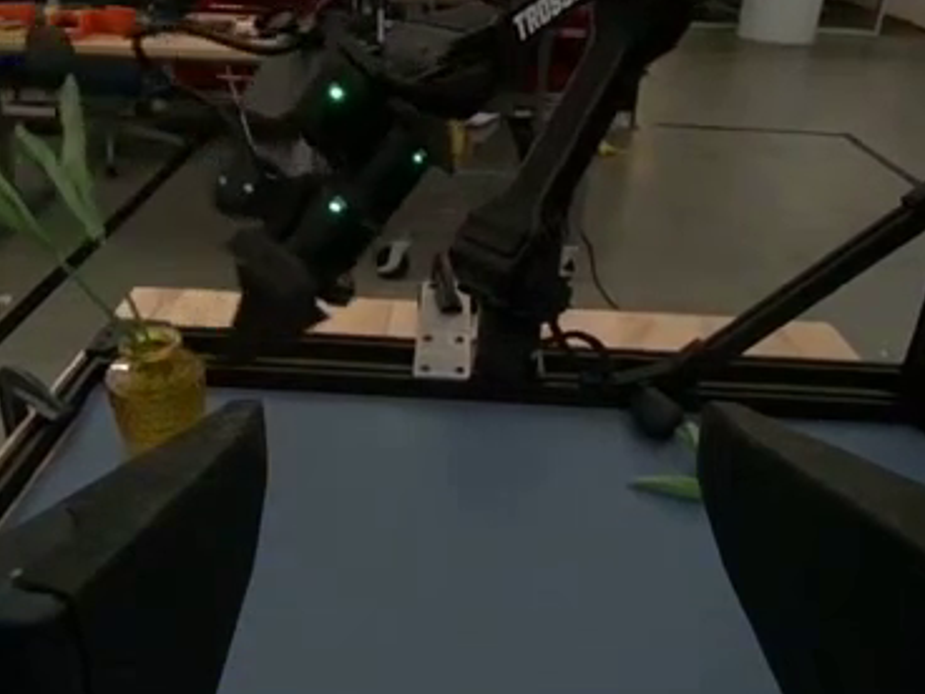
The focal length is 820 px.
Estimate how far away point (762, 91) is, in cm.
509.1
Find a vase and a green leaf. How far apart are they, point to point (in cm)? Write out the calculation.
Vase: at (157, 370), depth ~ 59.2 cm
Green leaf: at (677, 486), depth ~ 61.7 cm
Difference across the image ~ 39.7 cm
Depth difference = 61.7 - 59.2 = 2.5 cm
Total distance = sqrt(difference across the image**2 + depth difference**2) = sqrt(39.7**2 + 2.5**2) = 39.8 cm
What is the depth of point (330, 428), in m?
0.676
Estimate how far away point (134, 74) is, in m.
3.467
